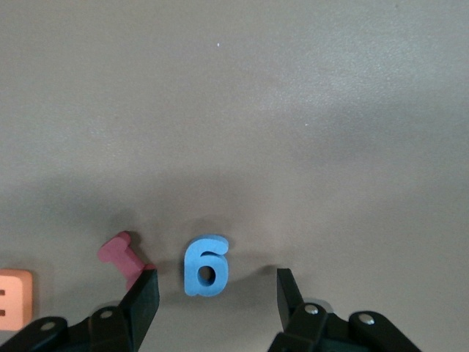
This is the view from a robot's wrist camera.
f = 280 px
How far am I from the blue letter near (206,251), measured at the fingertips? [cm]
2.5
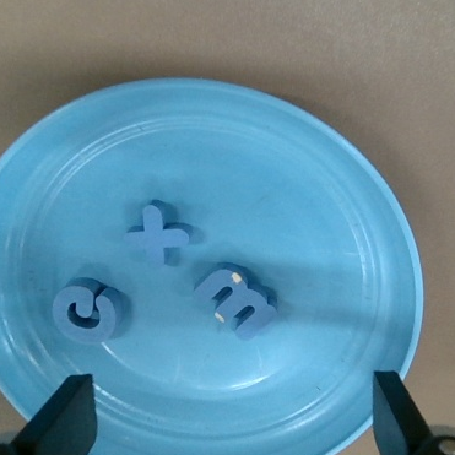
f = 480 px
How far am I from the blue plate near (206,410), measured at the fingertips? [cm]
8.9
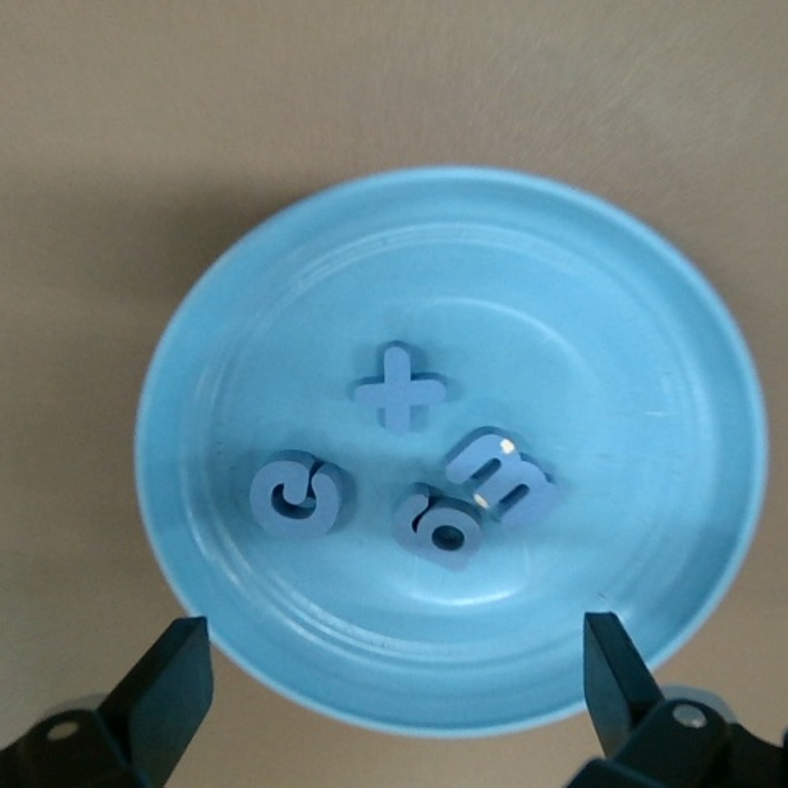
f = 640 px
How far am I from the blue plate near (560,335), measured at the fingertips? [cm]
10.2
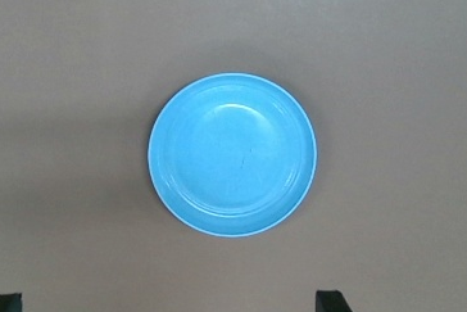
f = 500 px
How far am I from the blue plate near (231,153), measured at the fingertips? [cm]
44.2
